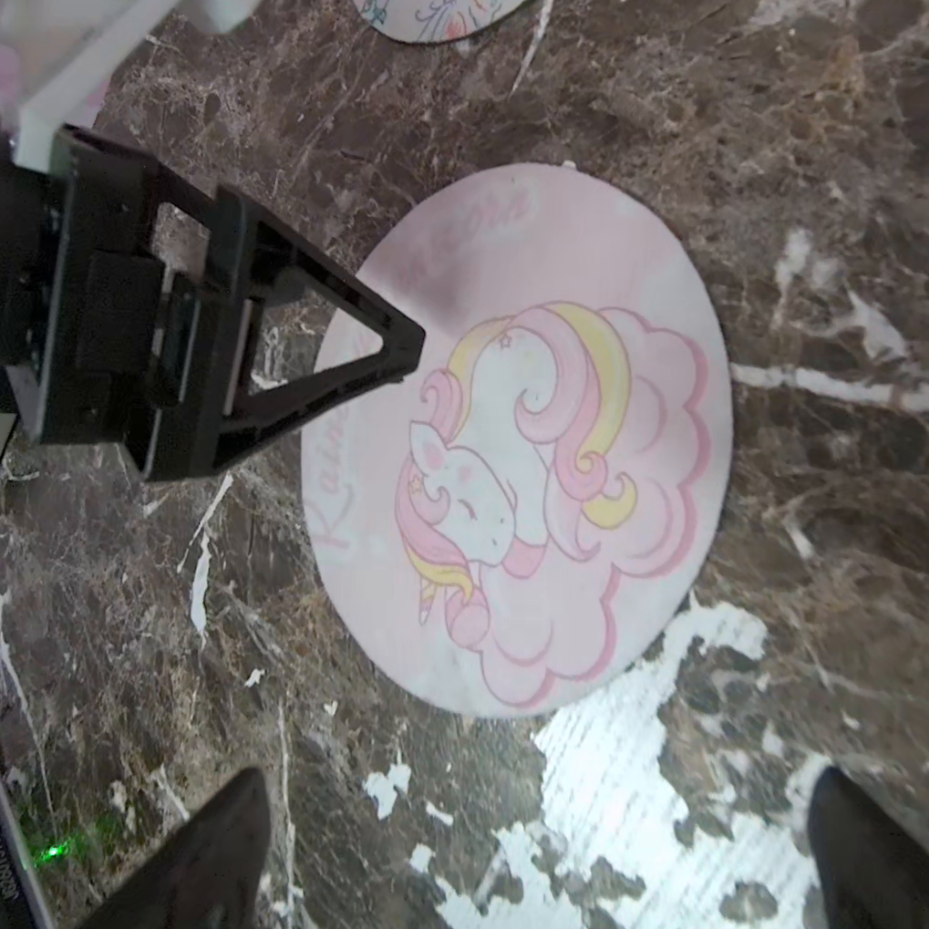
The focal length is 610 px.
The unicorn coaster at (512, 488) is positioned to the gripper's left.
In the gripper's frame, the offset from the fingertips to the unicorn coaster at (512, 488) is 1.2 cm to the left, 3.5 cm down and 11.3 cm forward.
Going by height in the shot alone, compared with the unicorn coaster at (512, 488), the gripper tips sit lower.
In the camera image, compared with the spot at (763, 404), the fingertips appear lower.
